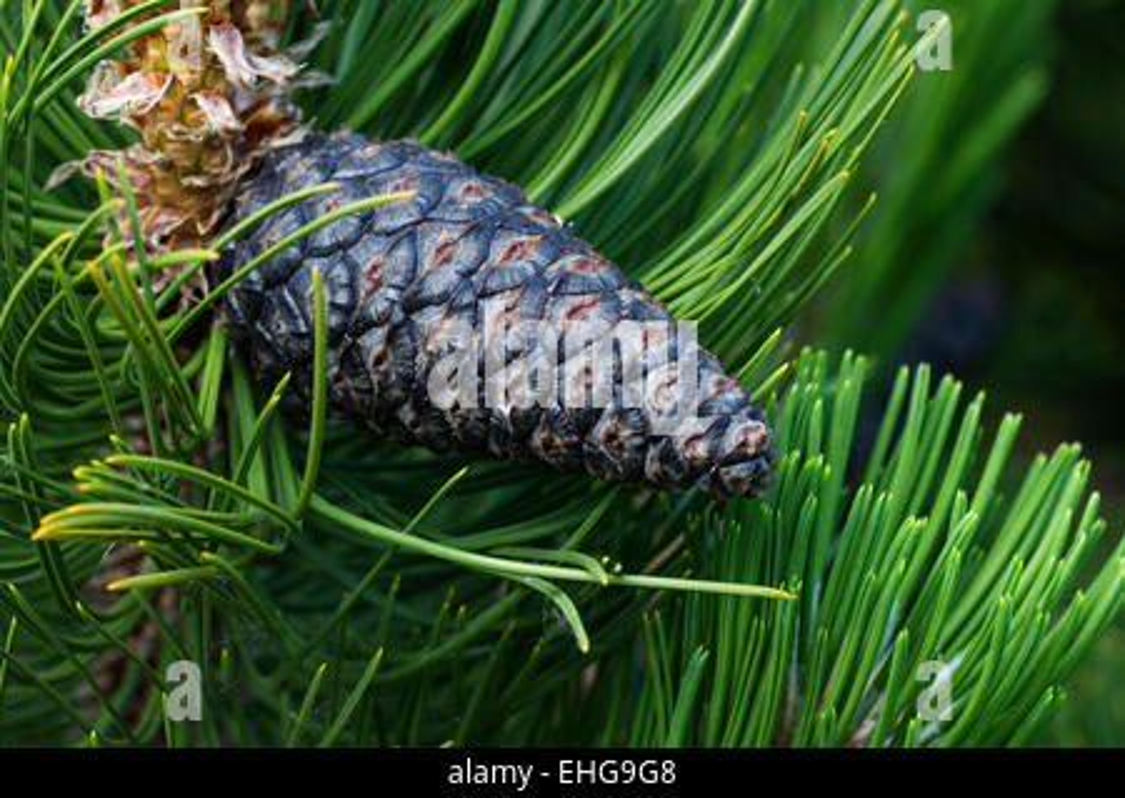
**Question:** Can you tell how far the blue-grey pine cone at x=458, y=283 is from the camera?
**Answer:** 254 millimeters.

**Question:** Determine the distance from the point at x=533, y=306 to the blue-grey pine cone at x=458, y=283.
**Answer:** 10 millimeters.

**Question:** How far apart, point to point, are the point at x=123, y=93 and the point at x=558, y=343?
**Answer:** 65 millimeters.

